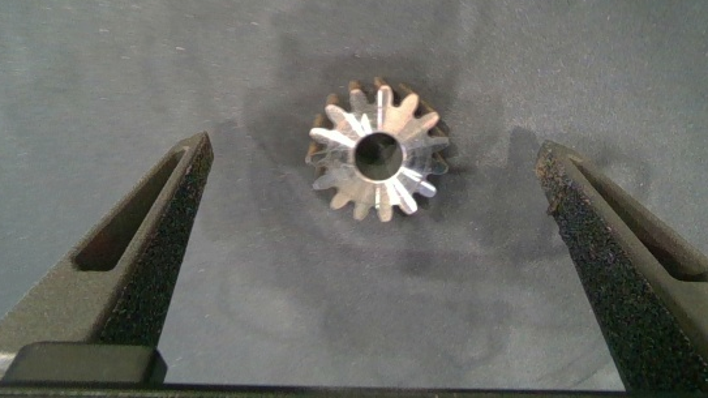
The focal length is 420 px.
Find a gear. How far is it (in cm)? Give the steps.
Position in the image: (374, 157)
Endpoints: (316, 122), (428, 175)
Span in pixels = sqrt((428 - 316)^2 + (175 - 122)^2) = 124 px
True span ≈ 4.0 cm
Depth = focal length * true span / span in pixels = 420 * 4.0 / 124 = 13.5 cm
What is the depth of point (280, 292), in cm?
16.7
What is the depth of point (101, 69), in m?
0.141
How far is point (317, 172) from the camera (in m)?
0.150
